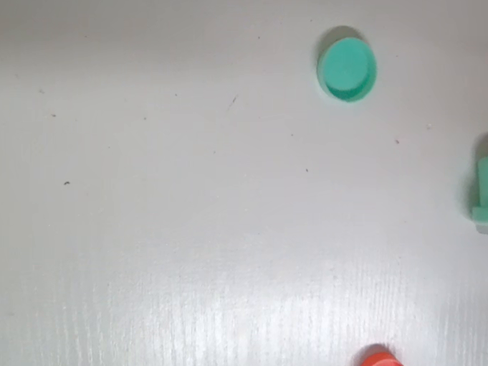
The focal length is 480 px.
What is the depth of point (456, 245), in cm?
24.8
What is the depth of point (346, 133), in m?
0.225
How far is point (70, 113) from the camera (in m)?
0.193
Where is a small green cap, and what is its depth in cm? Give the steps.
Pixel: (349, 58)
Opposite edges: (327, 90), (370, 47)
Apparent span = sqrt((370 - 327)^2 + (90 - 47)^2) = 61 px
True span ≈ 2.7 cm
Distance = focal length * true span / apparent span = 480 * 2.7 / 61 = 21.2 cm
